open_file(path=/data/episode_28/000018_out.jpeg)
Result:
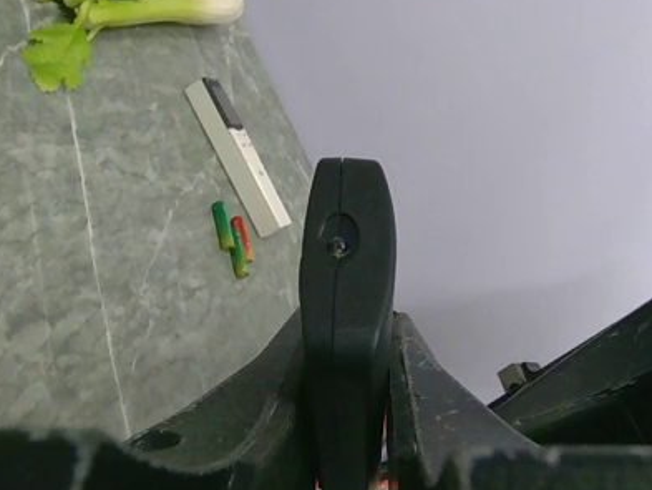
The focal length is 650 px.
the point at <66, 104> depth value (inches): 17.4
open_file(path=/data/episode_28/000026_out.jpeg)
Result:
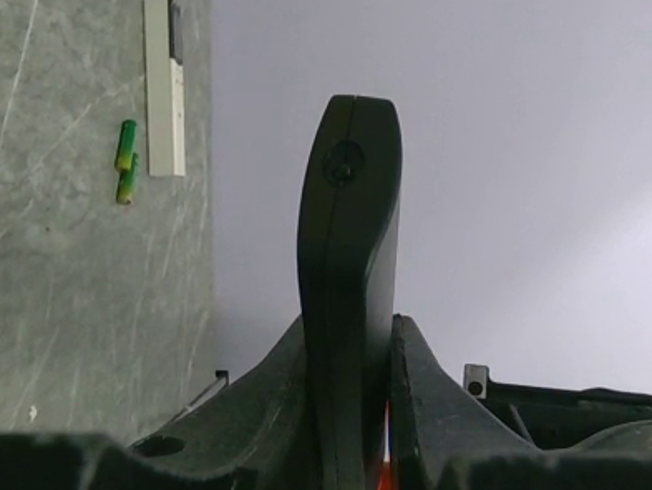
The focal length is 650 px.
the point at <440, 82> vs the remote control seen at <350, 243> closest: remote control seen at <350, 243>
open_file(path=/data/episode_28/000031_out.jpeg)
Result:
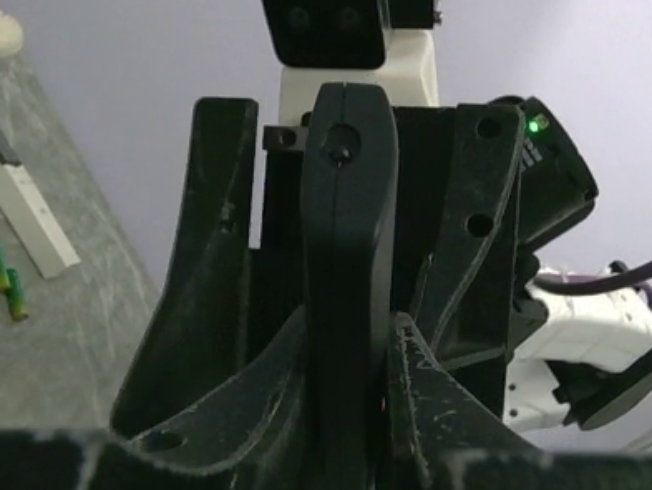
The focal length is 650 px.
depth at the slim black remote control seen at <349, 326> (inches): 3.8
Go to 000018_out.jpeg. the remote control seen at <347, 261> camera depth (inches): 3.7
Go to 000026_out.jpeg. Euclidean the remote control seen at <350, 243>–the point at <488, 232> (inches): 30.3
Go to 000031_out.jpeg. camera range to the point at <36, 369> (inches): 19.9
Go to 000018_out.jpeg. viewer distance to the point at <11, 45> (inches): 16.5
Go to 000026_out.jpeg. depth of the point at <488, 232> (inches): 32.4
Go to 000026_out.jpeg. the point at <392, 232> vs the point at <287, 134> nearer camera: point at <392, 232>
